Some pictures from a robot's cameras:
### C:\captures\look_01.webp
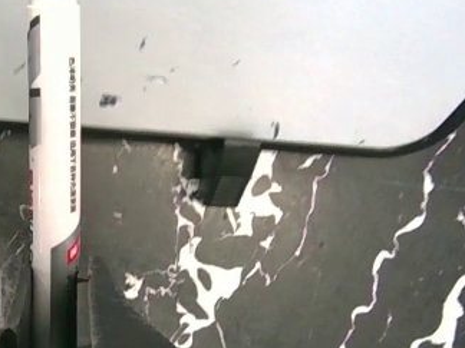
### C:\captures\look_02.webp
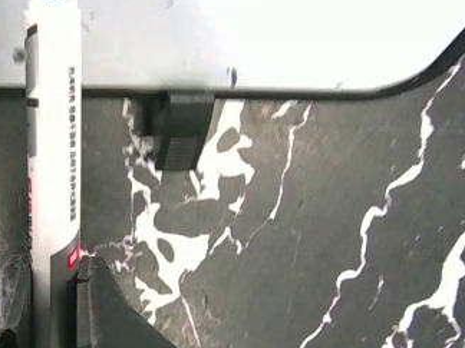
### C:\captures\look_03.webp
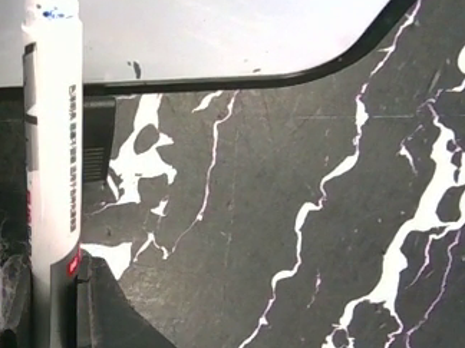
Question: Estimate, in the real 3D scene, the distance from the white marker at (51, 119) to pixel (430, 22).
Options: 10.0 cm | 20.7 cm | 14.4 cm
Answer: 14.4 cm

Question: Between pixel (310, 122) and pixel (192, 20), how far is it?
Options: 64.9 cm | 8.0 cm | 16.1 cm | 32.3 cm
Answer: 8.0 cm

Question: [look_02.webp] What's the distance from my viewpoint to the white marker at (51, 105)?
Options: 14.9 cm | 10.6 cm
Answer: 10.6 cm

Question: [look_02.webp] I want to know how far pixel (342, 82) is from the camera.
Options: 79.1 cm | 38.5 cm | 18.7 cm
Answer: 18.7 cm

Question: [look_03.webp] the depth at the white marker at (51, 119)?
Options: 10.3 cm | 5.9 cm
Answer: 10.3 cm

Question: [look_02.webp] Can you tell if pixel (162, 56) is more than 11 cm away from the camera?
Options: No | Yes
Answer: Yes

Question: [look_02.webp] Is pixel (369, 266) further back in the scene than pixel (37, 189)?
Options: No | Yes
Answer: Yes

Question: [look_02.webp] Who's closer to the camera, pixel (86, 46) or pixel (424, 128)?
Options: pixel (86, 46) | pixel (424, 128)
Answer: pixel (86, 46)

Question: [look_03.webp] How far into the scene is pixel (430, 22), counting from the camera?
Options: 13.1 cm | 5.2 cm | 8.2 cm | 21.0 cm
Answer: 21.0 cm

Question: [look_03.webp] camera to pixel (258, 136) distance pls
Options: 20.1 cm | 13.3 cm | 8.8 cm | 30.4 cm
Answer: 20.1 cm

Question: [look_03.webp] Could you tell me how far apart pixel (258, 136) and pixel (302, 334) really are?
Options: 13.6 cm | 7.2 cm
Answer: 7.2 cm

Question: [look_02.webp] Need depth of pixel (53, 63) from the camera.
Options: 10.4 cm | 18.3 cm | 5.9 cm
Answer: 10.4 cm

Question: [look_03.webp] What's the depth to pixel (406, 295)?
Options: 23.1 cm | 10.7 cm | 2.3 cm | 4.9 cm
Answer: 23.1 cm

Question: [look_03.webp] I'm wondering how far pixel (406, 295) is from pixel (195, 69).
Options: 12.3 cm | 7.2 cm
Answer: 12.3 cm

